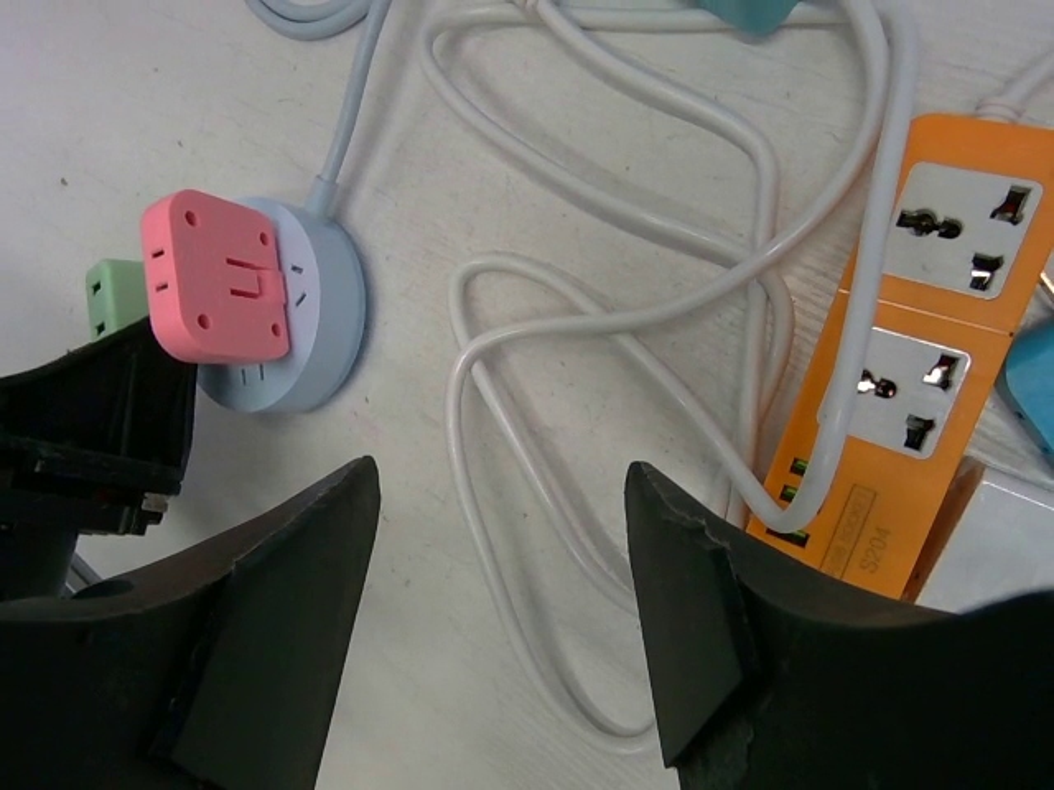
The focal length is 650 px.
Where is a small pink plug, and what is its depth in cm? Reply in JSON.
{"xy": [209, 247], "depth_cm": 24.8}
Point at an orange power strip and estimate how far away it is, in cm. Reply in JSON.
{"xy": [972, 229], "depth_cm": 18.3}
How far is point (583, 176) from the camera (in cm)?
26.2
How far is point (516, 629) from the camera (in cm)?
26.8
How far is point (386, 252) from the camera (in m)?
0.303
